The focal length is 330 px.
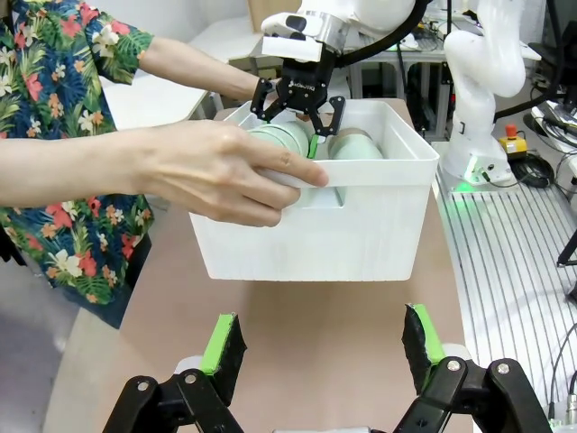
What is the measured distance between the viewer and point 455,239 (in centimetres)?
73.5

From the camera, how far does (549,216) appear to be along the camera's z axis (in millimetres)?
721

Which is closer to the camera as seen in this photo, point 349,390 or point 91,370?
point 349,390

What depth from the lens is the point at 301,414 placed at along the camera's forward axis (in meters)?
0.407

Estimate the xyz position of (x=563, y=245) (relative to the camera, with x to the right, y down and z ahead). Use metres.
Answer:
(0.722, 0.060, 0.650)

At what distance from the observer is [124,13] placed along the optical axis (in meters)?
1.626

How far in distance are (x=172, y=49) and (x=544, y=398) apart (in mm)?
1019

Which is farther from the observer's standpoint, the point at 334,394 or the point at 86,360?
the point at 86,360

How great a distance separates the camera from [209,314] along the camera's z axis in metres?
0.539

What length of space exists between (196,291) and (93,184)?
0.365 m

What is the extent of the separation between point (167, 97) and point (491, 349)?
1401 mm

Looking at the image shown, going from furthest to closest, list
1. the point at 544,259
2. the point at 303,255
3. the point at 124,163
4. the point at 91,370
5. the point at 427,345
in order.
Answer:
the point at 91,370, the point at 544,259, the point at 303,255, the point at 124,163, the point at 427,345

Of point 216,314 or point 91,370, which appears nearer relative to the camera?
point 216,314

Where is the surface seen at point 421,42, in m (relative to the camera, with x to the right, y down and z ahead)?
(0.826, -1.139, 1.734)

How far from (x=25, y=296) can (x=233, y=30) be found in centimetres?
262.2

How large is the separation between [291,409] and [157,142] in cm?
38.8

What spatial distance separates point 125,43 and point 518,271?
0.993 metres

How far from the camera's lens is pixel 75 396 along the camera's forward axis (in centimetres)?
128.2

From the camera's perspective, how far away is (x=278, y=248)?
0.365 m

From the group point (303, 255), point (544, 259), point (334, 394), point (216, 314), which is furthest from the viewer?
point (544, 259)

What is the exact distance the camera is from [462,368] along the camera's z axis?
0.086 meters

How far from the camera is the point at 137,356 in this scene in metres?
0.494

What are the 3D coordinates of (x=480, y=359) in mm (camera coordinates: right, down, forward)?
(377, 270, 532)
